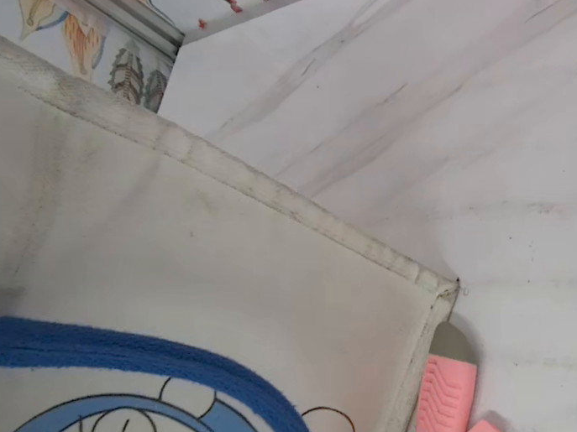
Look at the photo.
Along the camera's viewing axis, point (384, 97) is 46 centimeters out.
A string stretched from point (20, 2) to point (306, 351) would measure 61 centimeters.
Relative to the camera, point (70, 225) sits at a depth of 24 centimeters.
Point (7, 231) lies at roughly 22 centimeters from the camera.
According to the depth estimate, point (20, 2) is 77 centimeters from the camera.
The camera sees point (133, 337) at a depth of 22 centimeters.
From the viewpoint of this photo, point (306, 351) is 30 centimeters away.
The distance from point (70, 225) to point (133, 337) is 5 centimeters.
